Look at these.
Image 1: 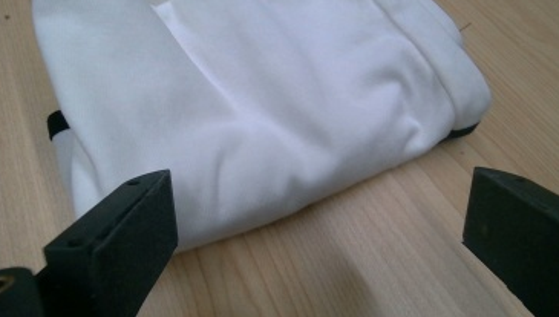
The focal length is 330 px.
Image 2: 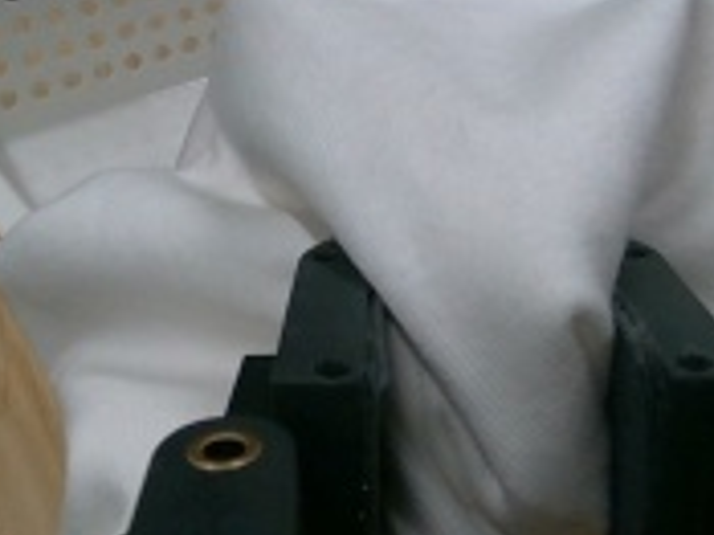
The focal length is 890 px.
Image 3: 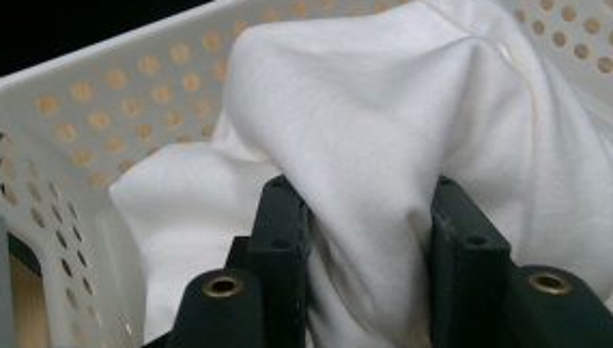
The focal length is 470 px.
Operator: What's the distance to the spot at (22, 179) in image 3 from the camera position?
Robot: Maybe 7.2 inches.
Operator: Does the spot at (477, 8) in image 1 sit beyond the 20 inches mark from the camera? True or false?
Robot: false
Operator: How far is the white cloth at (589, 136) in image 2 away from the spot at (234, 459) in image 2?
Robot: Approximately 1.9 inches.
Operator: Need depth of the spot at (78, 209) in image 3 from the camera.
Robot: I'd estimate 9.0 inches.
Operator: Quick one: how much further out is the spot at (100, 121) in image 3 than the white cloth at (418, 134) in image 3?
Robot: Looks like 5.2 inches.
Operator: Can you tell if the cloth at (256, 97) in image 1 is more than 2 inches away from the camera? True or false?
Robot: true
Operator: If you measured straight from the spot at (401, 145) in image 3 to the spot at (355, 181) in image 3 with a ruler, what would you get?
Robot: 0.4 inches or so.
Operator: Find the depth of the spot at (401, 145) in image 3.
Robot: Roughly 3.5 inches from the viewpoint.
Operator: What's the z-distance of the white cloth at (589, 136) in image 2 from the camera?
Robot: Looks like 3.5 inches.
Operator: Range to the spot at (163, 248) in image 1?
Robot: It's about 3.2 inches away.
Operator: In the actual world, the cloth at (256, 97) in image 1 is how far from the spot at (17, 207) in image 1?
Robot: They're about 3.9 inches apart.
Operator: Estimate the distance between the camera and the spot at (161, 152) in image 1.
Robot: That's 4.4 inches.
